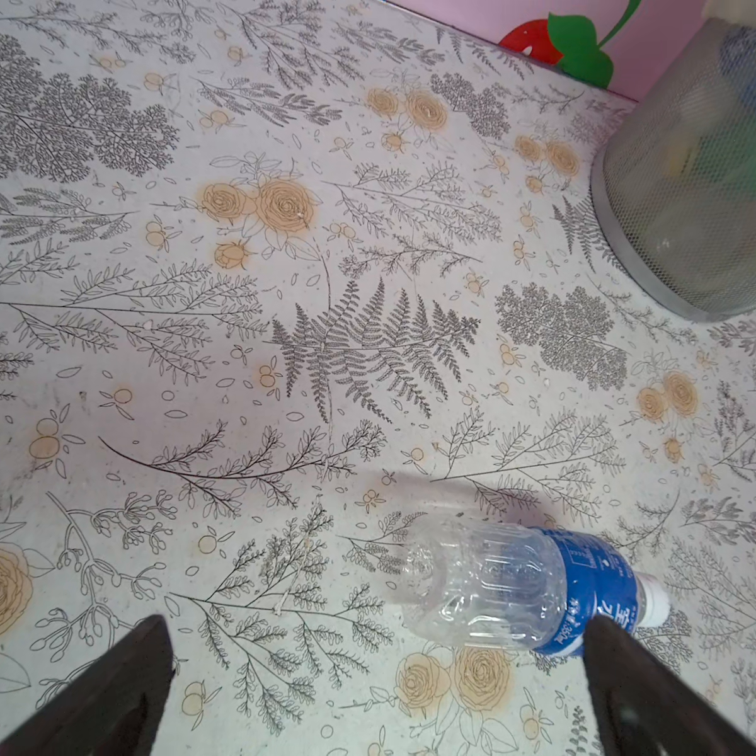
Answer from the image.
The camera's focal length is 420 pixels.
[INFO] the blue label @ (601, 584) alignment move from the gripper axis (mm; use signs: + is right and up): [113, -95]
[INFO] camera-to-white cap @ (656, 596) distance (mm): 252
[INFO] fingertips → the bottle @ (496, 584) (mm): 138
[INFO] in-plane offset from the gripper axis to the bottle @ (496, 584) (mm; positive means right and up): [57, -90]
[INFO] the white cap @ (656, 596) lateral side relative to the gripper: right
